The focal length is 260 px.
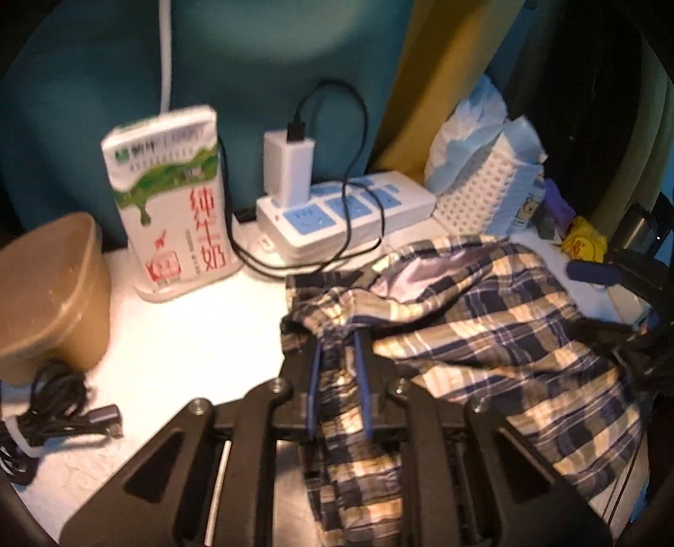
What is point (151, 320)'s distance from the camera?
5.67 inches

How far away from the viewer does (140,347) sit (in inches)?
5.07

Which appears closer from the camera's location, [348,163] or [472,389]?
[472,389]

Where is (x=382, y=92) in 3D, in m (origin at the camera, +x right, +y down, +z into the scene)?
(0.037, -0.147, 0.172)

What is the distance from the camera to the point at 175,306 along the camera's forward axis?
0.511 ft

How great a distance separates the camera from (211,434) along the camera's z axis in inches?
2.34

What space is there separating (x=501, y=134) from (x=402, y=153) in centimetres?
12.0

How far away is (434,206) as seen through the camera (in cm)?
28.0

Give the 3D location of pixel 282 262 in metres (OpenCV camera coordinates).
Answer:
(-0.044, -0.008, 0.203)

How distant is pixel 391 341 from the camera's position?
11.8cm

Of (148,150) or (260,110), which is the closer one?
(148,150)

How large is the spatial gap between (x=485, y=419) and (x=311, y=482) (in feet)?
0.279

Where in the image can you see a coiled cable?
(55, 416)

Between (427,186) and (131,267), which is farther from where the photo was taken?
(427,186)

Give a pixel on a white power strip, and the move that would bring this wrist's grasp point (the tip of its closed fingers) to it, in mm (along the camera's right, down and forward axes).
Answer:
(363,216), offset (23, -83, 90)

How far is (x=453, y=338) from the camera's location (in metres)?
0.117

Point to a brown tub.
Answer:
[46,290]

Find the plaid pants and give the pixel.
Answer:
[484,336]

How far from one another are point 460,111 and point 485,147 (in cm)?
5.1

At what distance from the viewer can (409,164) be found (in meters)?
0.283

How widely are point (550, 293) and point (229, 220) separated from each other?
26.0 cm

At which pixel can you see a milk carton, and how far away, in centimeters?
[168, 210], 12.3 centimeters
